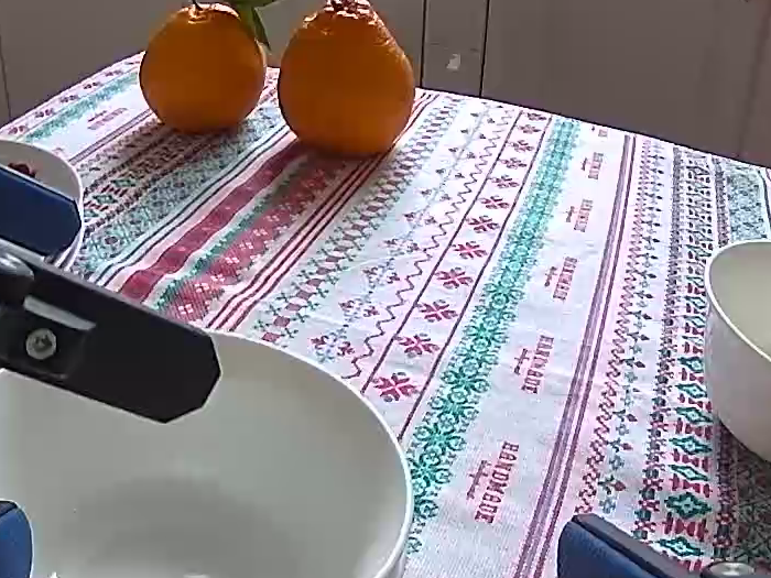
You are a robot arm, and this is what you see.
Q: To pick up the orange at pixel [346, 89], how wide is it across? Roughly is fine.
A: 79 millimeters.
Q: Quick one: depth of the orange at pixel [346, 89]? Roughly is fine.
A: 453 millimeters.
